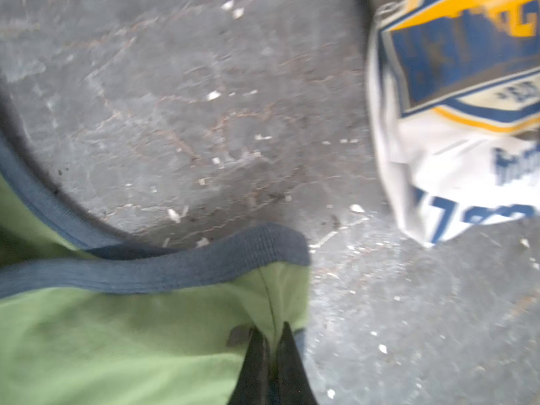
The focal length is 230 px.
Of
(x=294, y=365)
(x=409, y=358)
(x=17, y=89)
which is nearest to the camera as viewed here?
(x=294, y=365)

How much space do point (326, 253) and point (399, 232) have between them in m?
0.060

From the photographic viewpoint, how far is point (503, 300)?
188mm

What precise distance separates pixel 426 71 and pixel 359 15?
0.198ft

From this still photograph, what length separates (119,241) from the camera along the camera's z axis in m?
0.142

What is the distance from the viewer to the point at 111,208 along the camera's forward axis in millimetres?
138

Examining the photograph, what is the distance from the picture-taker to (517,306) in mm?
190

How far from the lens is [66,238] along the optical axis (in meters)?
0.153

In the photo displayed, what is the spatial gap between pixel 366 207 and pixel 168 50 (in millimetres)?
160

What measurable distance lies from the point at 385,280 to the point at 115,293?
0.190 m

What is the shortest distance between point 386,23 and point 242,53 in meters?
0.091

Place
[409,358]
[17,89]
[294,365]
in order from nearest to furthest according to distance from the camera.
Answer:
[294,365], [17,89], [409,358]

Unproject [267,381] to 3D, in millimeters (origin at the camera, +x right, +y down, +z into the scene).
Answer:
(-1, 50, 68)

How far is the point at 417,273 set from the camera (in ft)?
0.569

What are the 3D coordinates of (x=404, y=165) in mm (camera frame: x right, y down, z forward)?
(89, -23, 147)

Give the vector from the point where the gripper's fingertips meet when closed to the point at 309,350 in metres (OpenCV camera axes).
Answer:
(0.027, 0.050, 0.069)

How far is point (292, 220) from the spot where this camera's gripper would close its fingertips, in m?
0.073

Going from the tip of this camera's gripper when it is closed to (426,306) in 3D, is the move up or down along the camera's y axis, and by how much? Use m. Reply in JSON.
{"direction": "down", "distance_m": 0.027}

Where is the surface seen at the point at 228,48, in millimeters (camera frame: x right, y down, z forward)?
(-25, -90, 142)

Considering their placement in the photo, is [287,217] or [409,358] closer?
[287,217]

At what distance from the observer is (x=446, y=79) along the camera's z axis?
12.8cm

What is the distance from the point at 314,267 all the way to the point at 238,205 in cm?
6.8

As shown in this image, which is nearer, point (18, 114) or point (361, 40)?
point (18, 114)

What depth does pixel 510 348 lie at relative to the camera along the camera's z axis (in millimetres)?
192

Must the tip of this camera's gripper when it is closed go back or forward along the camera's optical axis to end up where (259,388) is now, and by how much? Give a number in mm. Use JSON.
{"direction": "back", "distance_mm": 33}

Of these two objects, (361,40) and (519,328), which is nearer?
(361,40)

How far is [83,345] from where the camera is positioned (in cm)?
14.3
